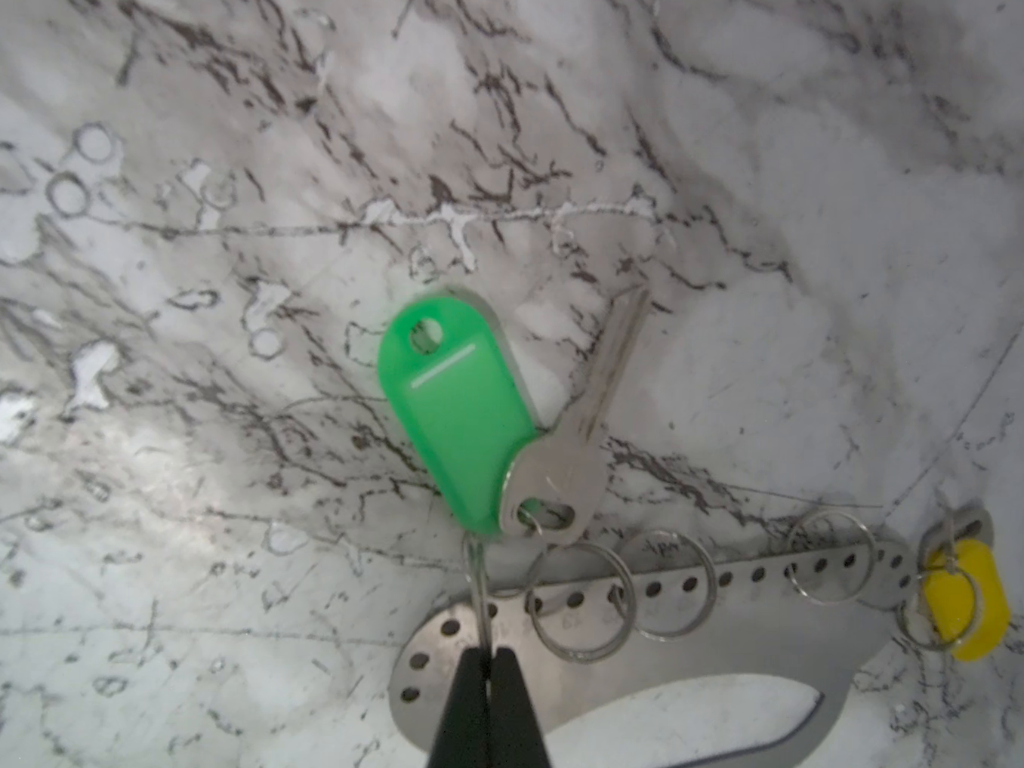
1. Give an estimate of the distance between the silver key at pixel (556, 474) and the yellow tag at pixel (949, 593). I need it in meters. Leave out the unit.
0.138
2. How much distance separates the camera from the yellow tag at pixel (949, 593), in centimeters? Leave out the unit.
15.2
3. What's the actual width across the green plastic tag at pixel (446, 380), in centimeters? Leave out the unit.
2.2
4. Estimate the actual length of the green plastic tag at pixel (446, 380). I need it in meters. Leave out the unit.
0.038
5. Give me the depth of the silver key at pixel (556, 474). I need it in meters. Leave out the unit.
0.107
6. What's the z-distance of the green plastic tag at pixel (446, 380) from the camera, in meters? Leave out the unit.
0.094
